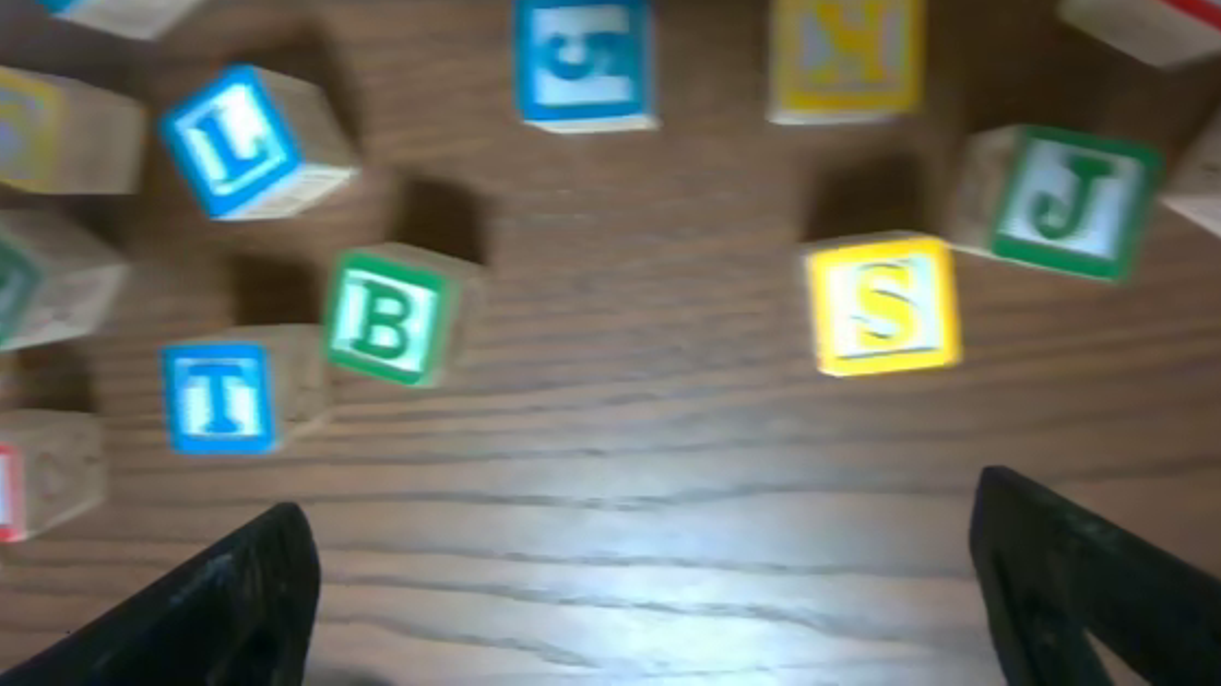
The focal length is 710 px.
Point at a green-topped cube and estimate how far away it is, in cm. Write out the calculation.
Location: (1053, 197)
Endpoints: (1040, 265), (1068, 132)
Span in pixels = √((1068 − 1040)² + (265 − 132)²) = 136 px
Real span ≈ 2.9 cm
Depth = focal length × real span / span in pixels = 710 × 2.9 / 136 = 15.1 cm
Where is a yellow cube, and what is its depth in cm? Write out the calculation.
Location: (883, 304)
Endpoints: (812, 312), (953, 295)
Span in pixels = √((953 − 812)² + (312 − 295)²) = 142 px
Real span ≈ 3.2 cm
Depth = focal length × real span / span in pixels = 710 × 3.2 / 142 = 16.0 cm
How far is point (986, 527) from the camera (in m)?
0.094
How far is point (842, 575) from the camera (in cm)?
20.3
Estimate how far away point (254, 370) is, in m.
0.187
